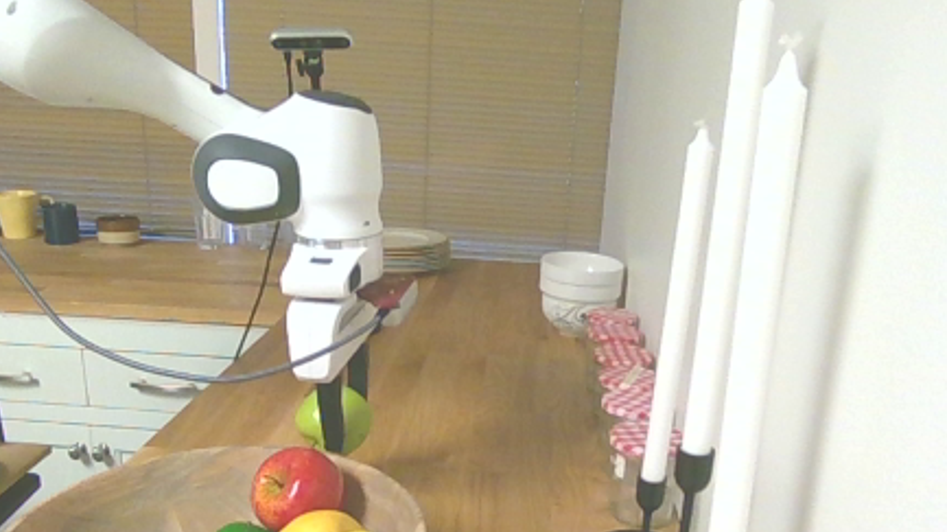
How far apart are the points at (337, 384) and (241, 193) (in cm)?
20.3
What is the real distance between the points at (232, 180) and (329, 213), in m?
0.09
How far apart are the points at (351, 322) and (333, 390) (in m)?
0.07
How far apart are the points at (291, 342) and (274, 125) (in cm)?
19.9
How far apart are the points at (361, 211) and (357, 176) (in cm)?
3.4
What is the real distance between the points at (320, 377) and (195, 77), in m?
0.35
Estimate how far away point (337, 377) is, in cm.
84.8
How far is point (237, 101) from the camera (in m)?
0.90
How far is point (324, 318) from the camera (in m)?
0.78
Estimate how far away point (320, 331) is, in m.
0.78
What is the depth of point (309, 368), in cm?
79.1
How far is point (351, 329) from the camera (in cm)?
85.3
